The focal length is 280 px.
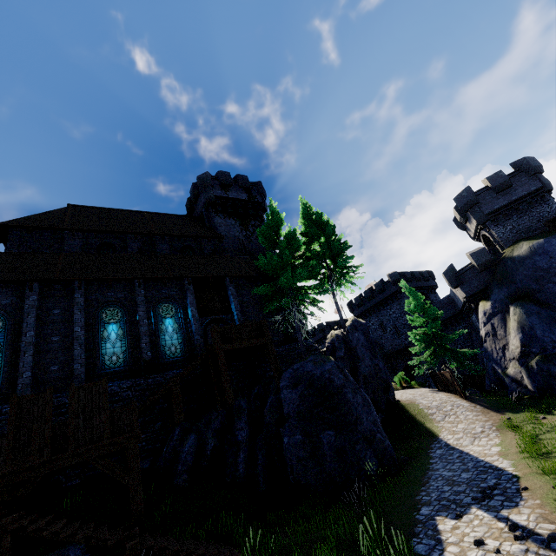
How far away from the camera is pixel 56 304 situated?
14.9m

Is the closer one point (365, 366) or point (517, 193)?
point (365, 366)

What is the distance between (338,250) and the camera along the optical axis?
22953mm

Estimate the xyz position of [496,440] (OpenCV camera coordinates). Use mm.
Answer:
(10199, 7563, 12977)

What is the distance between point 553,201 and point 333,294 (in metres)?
21.1

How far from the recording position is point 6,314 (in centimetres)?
1366

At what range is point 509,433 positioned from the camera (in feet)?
43.7

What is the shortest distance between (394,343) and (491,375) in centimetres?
1900

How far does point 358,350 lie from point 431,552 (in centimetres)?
1293

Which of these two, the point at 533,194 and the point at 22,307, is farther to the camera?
the point at 533,194

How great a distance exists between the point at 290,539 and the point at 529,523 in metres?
7.20

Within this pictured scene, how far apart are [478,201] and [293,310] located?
2171cm

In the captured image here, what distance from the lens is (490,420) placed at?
15102 mm

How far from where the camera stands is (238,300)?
66.7 ft

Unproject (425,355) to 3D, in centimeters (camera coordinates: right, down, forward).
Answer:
(1403, 741, 2648)

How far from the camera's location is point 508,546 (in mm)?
6285

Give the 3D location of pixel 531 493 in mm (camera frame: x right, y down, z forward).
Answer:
(7266, 6194, 7977)

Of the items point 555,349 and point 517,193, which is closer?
point 555,349

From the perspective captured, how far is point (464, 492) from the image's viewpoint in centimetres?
937

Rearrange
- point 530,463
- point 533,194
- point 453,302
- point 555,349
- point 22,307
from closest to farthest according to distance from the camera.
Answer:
point 530,463, point 22,307, point 555,349, point 533,194, point 453,302

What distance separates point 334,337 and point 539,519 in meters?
14.1

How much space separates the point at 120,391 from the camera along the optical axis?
13.7 m

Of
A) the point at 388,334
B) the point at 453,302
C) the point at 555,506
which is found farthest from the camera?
the point at 388,334
